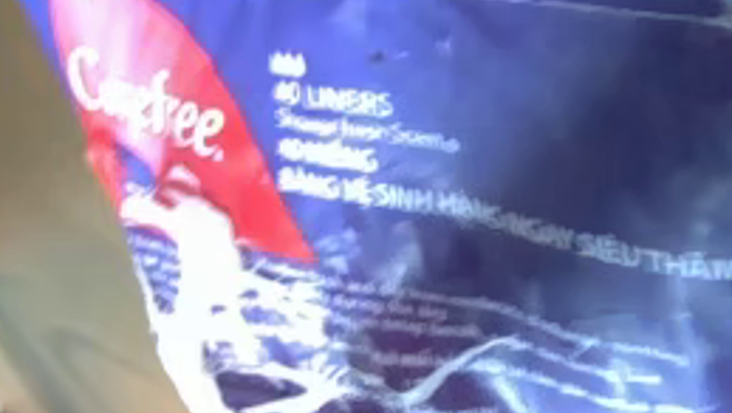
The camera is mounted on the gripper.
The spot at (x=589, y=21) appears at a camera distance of 6.4 centimeters.
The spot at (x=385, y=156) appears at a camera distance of 8.3 centimeters.
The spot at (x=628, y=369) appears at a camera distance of 7.4 centimeters.
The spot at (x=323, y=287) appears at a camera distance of 9.7 centimeters.
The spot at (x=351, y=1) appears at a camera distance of 7.9 centimeters.
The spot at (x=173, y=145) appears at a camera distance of 10.7 centimeters.
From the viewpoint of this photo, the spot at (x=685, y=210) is 6.4 centimeters away.
